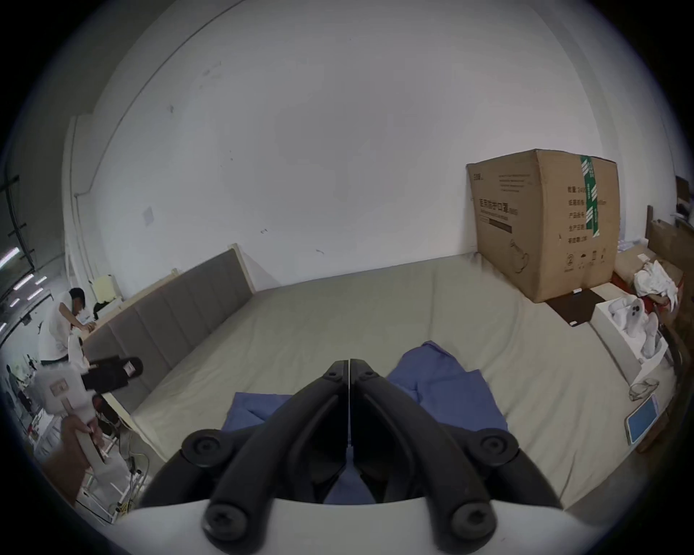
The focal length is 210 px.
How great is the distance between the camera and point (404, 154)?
3.018 ft

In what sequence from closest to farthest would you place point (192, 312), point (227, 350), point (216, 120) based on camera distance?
point (227, 350), point (192, 312), point (216, 120)

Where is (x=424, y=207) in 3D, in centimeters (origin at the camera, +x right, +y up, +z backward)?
(41.7, 37.7, -101.7)

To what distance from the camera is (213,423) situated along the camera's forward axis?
394mm

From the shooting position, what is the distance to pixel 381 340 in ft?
1.975

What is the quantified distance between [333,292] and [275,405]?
25.37 inches

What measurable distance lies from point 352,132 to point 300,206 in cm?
51.4

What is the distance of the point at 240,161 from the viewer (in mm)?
1068

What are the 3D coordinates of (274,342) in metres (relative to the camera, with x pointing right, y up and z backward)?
(-0.275, -0.247, -0.731)

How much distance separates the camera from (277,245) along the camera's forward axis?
126.2 centimetres

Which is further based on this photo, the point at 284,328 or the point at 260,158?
the point at 260,158

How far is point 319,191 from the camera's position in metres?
1.081

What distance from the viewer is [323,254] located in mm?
1232

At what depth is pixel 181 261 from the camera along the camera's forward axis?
1.486m

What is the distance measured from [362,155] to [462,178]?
555 mm

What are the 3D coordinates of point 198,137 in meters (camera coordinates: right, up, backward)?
(-1.099, 1.047, -1.020)

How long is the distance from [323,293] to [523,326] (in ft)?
2.920

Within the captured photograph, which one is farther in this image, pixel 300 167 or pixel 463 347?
pixel 300 167

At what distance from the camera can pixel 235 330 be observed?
90.8 cm

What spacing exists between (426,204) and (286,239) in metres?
0.849

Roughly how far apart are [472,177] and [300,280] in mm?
1198

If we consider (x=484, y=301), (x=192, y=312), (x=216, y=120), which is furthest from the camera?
(x=216, y=120)

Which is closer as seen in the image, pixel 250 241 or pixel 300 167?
pixel 300 167
